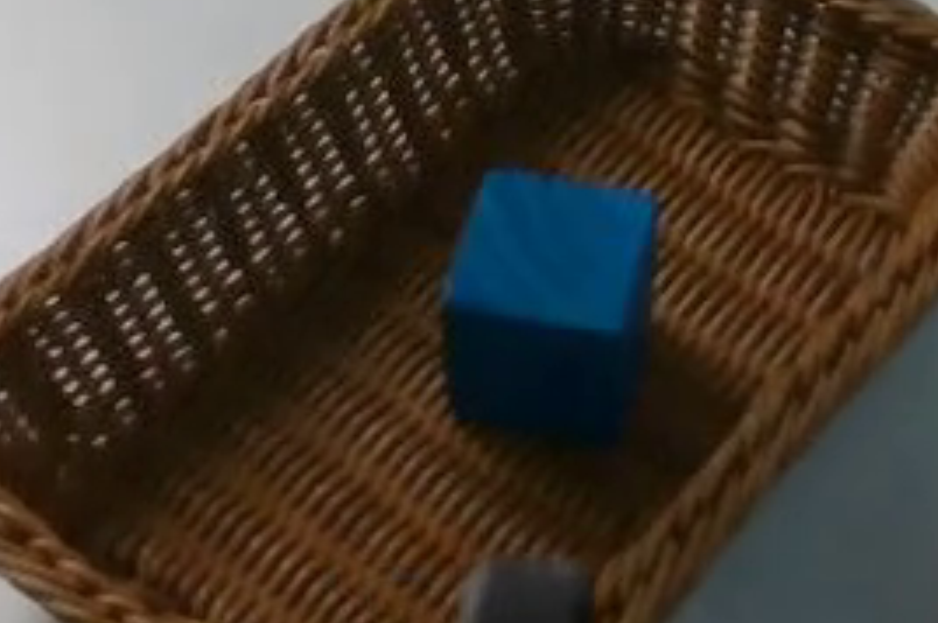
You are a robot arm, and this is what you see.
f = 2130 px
Question: Does the blue cube at (547,295) stretch wider than 20 millimetres?
[1] Yes [2] No
Answer: [1] Yes

